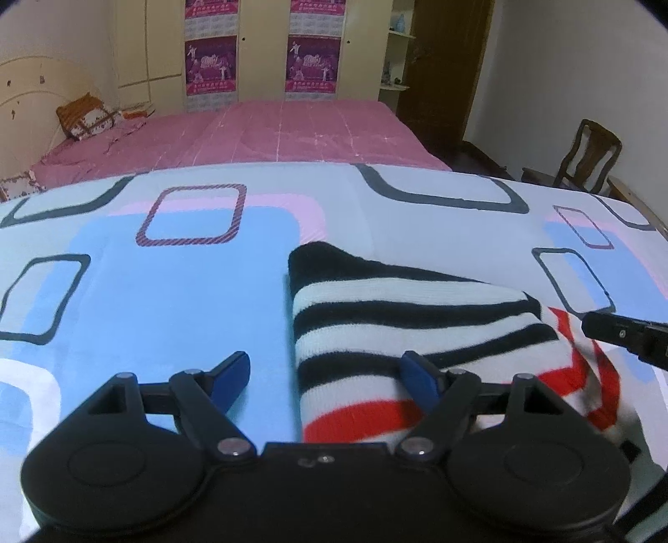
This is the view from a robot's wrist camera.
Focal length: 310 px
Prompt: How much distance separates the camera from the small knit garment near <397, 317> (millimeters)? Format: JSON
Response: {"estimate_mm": 179}

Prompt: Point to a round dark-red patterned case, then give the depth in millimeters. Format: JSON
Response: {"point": null, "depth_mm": null}

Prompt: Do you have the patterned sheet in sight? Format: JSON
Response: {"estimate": true}

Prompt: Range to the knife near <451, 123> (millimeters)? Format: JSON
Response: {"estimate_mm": null}

